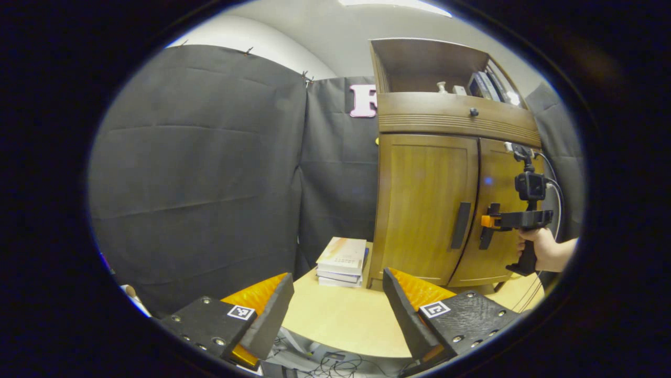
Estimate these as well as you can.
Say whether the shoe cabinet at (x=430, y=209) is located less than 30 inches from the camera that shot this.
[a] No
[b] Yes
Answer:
[b] Yes
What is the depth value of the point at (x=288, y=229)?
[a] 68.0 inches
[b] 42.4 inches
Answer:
[b] 42.4 inches
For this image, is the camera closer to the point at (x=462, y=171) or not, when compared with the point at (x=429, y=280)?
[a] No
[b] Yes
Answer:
[b] Yes
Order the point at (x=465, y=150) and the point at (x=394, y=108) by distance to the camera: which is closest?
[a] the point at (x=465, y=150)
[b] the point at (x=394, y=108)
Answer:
[a] the point at (x=465, y=150)
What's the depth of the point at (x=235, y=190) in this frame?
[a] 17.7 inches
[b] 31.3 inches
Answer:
[b] 31.3 inches
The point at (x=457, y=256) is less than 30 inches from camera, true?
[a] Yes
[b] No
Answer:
[a] Yes
